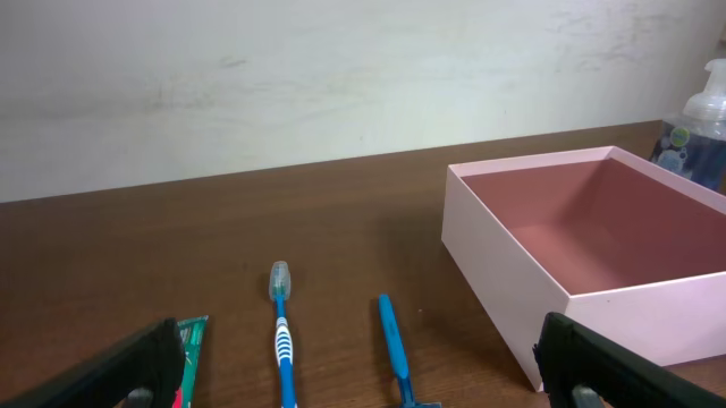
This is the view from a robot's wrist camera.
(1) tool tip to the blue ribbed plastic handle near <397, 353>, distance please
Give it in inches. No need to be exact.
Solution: That's about 8 in.
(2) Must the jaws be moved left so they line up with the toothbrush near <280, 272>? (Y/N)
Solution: Y
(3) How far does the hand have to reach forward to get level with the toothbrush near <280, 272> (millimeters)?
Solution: The toothbrush near <280, 272>: 219 mm.
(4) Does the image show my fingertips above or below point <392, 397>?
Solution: The fingertips appear above point <392, 397> in the image.
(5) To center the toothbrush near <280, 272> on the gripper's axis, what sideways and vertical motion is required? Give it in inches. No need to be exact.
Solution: Go 3 in left and 6 in down.
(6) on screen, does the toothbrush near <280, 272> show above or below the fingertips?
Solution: The toothbrush near <280, 272> appears above the fingertips in the image.
